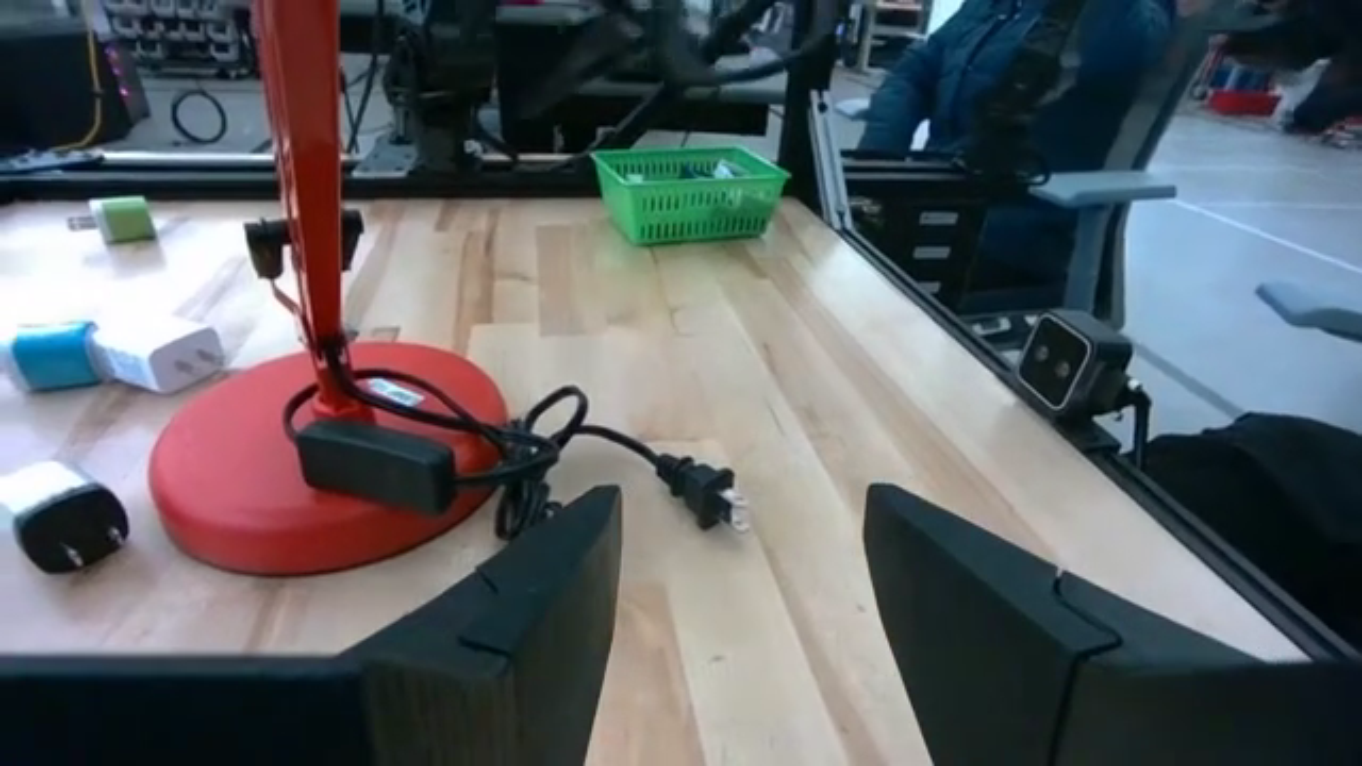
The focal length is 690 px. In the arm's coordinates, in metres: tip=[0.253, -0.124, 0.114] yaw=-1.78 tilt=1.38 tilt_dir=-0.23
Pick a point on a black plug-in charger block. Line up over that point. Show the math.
Black plug-in charger block: at (367, 460)
Spot straight below the gripper: below the picture
Offset right in the picture ≈ -0.121 m
Offset up in the picture ≈ 0.115 m
Picture right, in the arm's axes = (cos(yaw), sin(yaw)) = (cos(-1.78), sin(-1.78)) = (-0.208, -0.978)
Picture up, in the arm's axes = (-sin(yaw), cos(yaw)) = (0.978, -0.208)
Move = offset right × picture right + offset up × picture up = -0.121 × (-0.208, -0.978) + 0.115 × (0.978, -0.208) = (0.138, 0.094) m
Target = tip + move = (0.253, -0.124) + (0.138, 0.094) = (0.391, -0.030) m
Length of the move = √(0.138² + 0.094²) = 0.167 m
Lined up already (within 0.02 m)? 0.167 ≥ 0.02, so no
